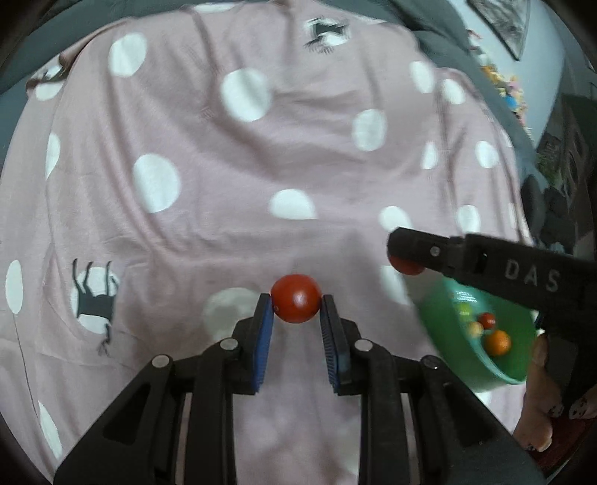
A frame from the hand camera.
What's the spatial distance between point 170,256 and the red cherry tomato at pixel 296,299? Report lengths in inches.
7.1
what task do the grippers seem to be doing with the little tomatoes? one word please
picking
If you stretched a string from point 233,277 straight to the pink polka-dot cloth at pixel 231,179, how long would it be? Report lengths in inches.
5.2
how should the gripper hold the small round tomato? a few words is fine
gently, so it doesn't squish
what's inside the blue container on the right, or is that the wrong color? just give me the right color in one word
green
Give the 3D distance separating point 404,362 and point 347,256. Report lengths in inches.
8.4
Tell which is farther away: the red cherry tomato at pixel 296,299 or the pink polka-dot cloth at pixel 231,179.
pink polka-dot cloth
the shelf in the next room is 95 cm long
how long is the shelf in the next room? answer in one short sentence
the shelf in the next room is 95 cm long.
